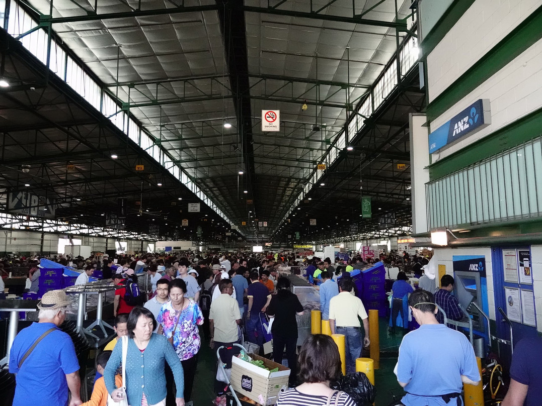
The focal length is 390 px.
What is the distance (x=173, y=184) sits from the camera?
2760 centimetres

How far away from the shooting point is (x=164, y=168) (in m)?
23.4

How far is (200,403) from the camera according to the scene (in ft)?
18.2

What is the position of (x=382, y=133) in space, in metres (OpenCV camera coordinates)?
(5.11, -3.20, 18.03)

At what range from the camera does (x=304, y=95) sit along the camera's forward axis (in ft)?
57.7

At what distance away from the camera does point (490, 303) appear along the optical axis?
582 centimetres

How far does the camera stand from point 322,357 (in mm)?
2291

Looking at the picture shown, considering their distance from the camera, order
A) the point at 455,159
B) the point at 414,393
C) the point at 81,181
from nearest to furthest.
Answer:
the point at 414,393 < the point at 455,159 < the point at 81,181

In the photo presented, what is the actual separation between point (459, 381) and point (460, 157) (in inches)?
180

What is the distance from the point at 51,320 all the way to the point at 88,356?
16.9 ft

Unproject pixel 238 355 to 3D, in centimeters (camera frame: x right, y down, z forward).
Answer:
(-41, 190, 488)

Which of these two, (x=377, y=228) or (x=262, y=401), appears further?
(x=377, y=228)

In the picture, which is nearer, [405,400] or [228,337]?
[405,400]

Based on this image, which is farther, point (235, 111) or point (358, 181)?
point (358, 181)

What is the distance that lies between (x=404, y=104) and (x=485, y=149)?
31.2 feet

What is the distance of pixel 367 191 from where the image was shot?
27.3m

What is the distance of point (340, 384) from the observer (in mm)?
3586

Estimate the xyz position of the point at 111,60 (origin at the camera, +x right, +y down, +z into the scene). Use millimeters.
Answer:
(-5987, -5374, 14730)

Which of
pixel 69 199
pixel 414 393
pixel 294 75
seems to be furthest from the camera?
pixel 69 199

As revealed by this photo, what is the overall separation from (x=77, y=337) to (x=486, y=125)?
6.71 metres

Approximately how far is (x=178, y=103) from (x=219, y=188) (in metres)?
21.5

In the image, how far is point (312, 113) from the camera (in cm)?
1987

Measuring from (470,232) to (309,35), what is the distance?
375 inches
